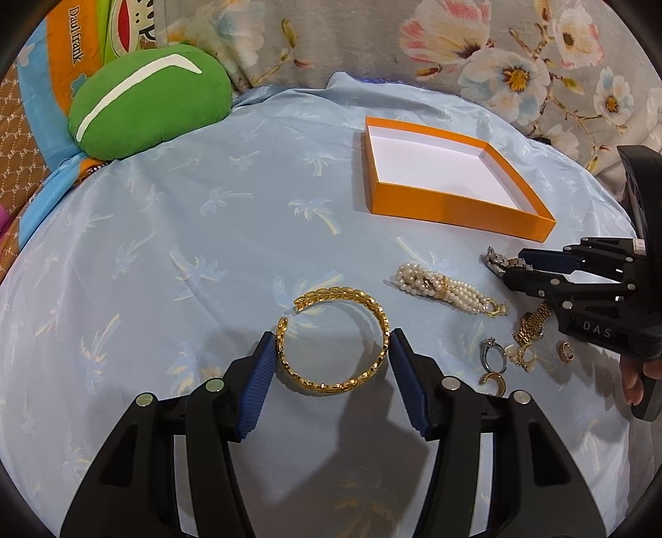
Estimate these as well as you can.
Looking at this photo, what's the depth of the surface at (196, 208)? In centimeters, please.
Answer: 20.5 cm
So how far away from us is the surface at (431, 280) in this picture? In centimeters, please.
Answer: 14.8 cm
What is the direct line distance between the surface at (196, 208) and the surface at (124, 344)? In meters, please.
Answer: 0.136 m
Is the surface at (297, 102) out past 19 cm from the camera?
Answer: Yes
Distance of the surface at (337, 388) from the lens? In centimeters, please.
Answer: 10.9 cm
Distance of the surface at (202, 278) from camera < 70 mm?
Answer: No
